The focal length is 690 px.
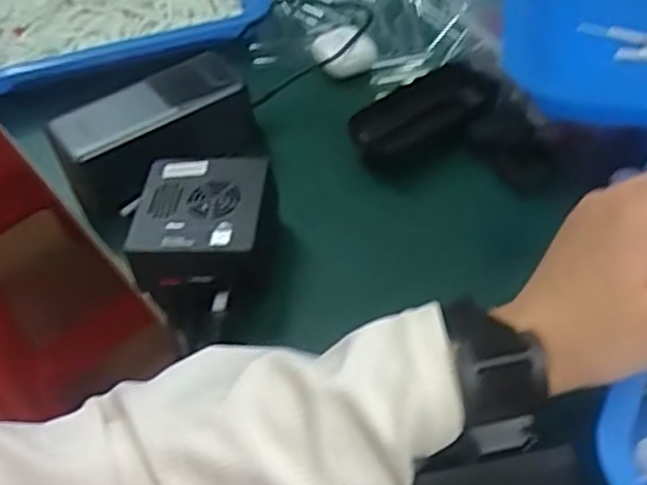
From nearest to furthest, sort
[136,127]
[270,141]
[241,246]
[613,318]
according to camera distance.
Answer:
[613,318] < [241,246] < [136,127] < [270,141]

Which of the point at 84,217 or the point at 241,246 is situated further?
the point at 84,217

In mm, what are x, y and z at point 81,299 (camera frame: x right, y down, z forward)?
(-485, 115, 1403)

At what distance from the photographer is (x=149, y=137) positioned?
45.1cm

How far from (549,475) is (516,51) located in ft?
0.75

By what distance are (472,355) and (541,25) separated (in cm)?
24.9

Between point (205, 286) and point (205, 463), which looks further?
point (205, 286)

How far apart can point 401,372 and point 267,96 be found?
0.28 meters

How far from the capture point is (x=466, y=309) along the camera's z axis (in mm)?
302

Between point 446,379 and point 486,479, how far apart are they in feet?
0.16

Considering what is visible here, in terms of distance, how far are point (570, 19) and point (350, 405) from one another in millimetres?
313

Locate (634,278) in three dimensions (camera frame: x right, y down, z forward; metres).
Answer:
(0.120, 0.014, 0.261)

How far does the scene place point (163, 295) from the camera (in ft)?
1.31

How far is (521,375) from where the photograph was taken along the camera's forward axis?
0.898 feet

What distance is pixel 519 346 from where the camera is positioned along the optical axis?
0.27 meters

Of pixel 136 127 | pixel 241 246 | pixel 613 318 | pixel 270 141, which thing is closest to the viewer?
pixel 613 318

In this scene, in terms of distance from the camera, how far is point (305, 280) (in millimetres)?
427

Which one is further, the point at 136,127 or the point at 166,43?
the point at 166,43

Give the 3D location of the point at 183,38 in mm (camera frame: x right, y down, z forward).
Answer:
(-112, -163, 557)

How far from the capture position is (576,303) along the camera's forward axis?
27.3cm

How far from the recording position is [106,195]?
0.45 meters

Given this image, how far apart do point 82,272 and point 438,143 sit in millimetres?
1047

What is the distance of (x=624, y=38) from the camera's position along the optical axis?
431mm
